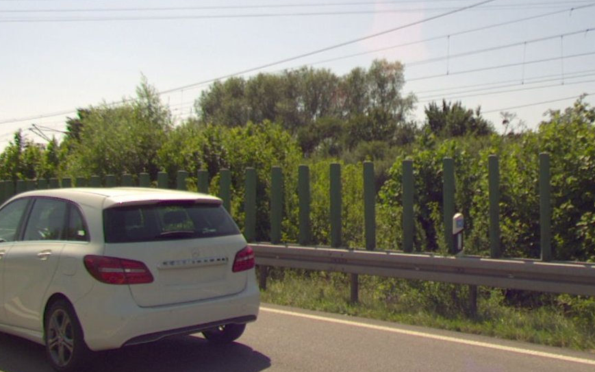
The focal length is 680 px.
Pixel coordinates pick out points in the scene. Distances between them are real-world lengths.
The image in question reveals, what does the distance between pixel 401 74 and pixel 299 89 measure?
12428 mm

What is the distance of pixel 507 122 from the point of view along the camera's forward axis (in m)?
46.0

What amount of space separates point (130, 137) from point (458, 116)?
31415mm

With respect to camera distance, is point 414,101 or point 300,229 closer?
point 300,229

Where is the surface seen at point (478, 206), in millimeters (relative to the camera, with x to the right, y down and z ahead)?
(2982, 331, 10983)

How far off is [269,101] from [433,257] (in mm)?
63831

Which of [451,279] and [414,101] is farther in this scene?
[414,101]

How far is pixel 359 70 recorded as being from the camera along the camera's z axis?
6758 centimetres

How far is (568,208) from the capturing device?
10.7 m

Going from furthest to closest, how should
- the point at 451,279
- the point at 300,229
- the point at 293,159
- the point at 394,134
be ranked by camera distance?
1. the point at 394,134
2. the point at 293,159
3. the point at 451,279
4. the point at 300,229

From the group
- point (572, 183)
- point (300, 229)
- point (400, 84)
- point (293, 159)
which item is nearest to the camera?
point (300, 229)

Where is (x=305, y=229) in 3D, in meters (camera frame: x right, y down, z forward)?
(0.08, 0.35, 5.71)

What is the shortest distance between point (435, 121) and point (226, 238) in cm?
4677

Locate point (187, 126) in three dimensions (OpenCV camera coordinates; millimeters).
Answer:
(-3524, -1899, 22716)

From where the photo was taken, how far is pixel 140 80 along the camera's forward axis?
21.7m

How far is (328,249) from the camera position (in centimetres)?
533

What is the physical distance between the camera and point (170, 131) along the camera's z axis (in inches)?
832

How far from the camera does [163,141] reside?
65.4 feet

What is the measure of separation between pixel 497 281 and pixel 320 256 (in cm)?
319

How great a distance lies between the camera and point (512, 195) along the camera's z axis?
11.1 metres

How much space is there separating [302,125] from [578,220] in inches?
2266

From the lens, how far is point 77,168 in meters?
22.5
